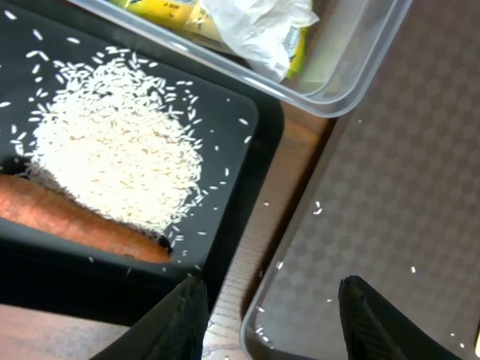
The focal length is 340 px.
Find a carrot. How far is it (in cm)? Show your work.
Location: (16, 200)
Edge pixels: (66, 238), (77, 205)
Span in pixels = sqrt((77 - 66)**2 + (238 - 205)**2) = 35 px
True span ~ 2.3 cm
Depth = focal length * true span / span in pixels = 340 * 2.3 / 35 = 22.3 cm
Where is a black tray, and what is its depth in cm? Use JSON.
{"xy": [31, 273], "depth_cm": 23.9}
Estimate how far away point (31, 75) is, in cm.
21.4
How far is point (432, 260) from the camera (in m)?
0.318
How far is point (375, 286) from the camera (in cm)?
31.3
